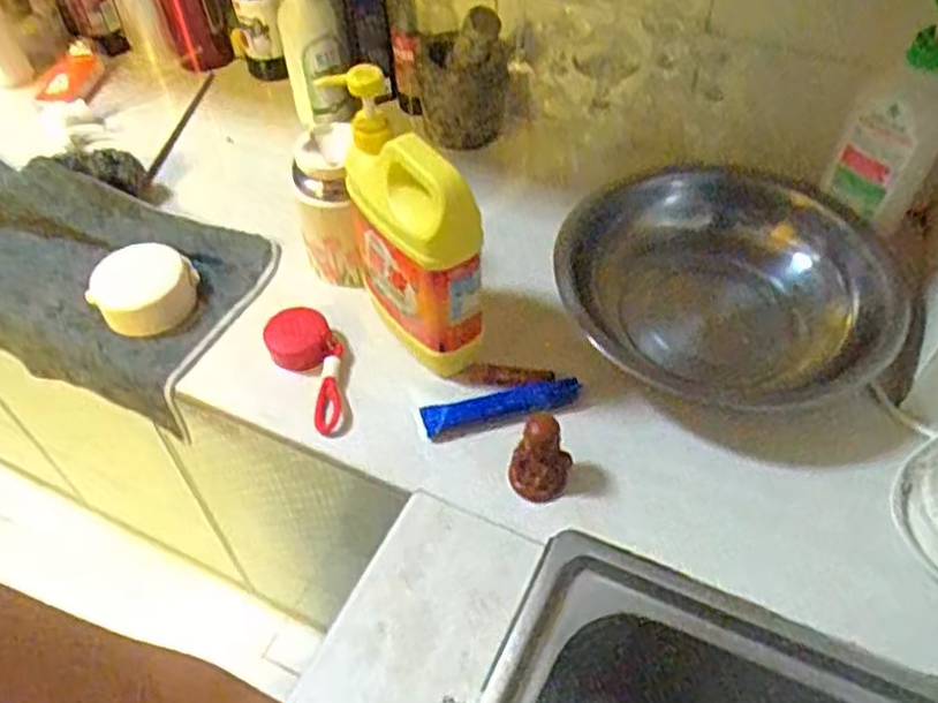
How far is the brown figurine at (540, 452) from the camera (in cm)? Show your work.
Endpoints: (540, 413), (540, 503)
True size ≈ 7.5 cm
Apparent size = 503 - 413 = 90 px
Focal length ≈ 780 px
Depth = focal length · true size / apparent size = 780 · 7.5 / 90 = 65.0 cm
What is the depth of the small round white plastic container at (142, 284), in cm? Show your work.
Endpoints: (84, 295), (198, 295)
True size ≈ 11.2 cm
Apparent size = 198 - 84 = 114 px
Depth = focal length · true size / apparent size = 780 · 11.2 / 114 = 76.6 cm
